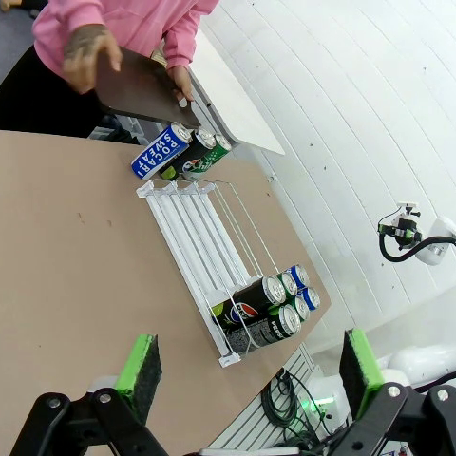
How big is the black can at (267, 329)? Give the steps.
True size: about 13.4 cm
Edges: (232, 347), (299, 315)
Size in pixels = sqrt((299 - 232)^2 + (347 - 315)^2) = 74 px
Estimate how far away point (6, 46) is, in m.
1.87
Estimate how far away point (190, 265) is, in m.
0.67
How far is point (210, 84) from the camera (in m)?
1.41
